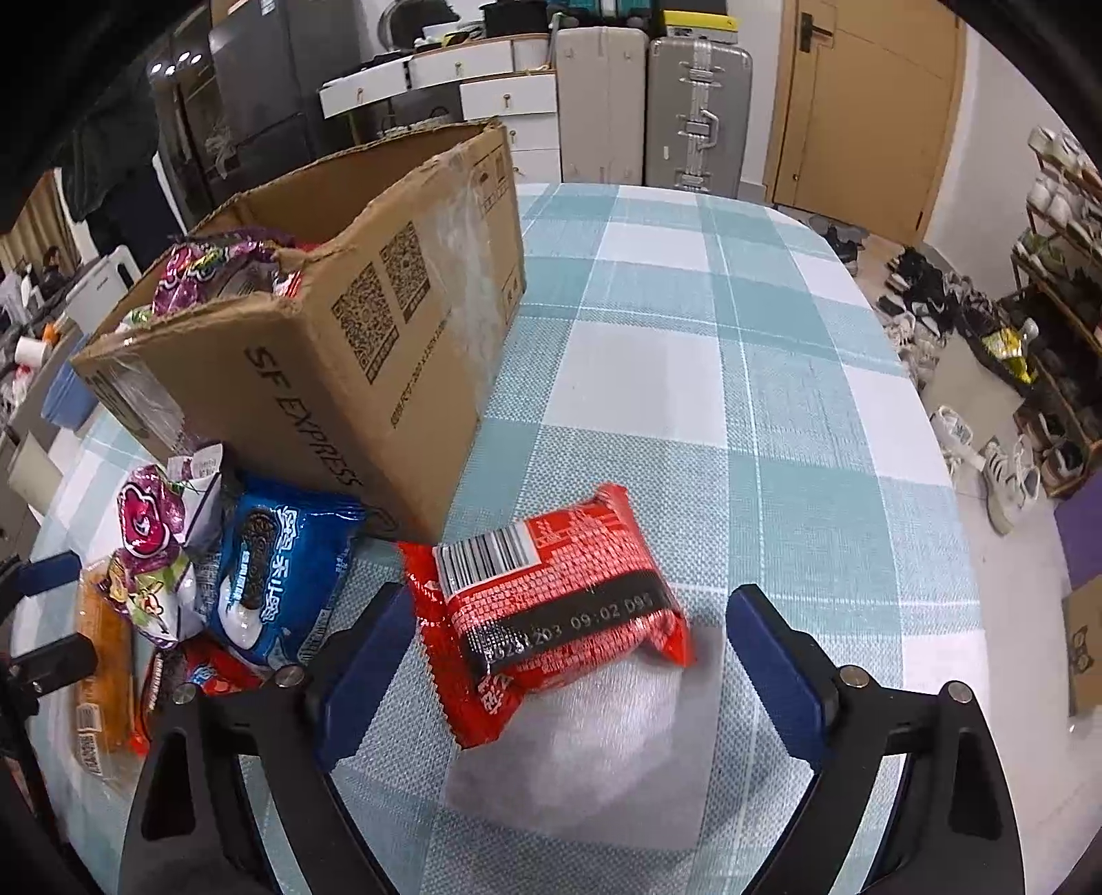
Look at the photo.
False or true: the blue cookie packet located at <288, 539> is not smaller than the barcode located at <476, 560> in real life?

true

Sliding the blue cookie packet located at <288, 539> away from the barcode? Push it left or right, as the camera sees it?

left

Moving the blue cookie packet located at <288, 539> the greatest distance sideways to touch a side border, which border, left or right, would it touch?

right

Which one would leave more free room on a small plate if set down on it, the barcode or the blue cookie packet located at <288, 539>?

the barcode

